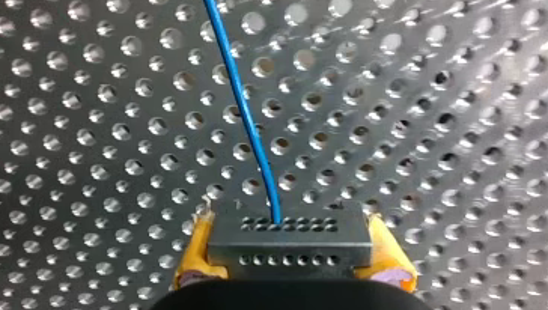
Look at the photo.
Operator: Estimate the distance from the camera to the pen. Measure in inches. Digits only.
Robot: not visible
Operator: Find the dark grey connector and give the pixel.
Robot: (288, 230)
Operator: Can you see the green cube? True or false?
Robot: false
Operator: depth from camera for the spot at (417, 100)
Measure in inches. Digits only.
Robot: 8.4
